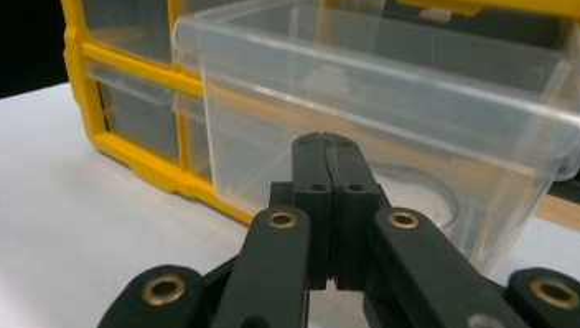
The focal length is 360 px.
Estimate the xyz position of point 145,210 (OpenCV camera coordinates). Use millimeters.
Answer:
(-129, 41, 323)

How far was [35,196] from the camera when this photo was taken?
0.323 m

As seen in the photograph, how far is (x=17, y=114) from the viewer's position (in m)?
0.448

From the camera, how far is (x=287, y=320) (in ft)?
0.166

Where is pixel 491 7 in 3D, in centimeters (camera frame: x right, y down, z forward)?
(9.1, -7.0, 15.7)

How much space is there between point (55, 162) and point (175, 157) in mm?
141

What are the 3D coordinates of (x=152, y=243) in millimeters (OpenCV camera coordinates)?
(-111, 64, 291)

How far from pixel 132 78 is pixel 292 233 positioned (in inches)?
11.47

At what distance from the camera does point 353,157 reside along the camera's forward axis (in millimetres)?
98

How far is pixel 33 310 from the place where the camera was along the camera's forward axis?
233mm

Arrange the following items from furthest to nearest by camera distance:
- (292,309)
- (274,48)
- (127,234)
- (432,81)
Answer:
(127,234) > (274,48) > (432,81) > (292,309)

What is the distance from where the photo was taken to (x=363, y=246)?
0.274ft

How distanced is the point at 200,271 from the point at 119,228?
0.085 metres

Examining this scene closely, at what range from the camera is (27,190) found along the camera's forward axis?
0.330 metres

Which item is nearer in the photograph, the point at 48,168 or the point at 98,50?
the point at 98,50

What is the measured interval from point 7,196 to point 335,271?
13.78 inches

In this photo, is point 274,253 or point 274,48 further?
point 274,48

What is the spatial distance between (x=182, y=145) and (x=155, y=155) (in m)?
0.050

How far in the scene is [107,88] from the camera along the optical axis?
1.137 feet

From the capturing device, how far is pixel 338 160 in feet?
0.317

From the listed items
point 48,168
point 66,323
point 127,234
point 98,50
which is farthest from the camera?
point 48,168

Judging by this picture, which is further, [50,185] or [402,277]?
[50,185]

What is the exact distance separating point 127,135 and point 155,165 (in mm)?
53
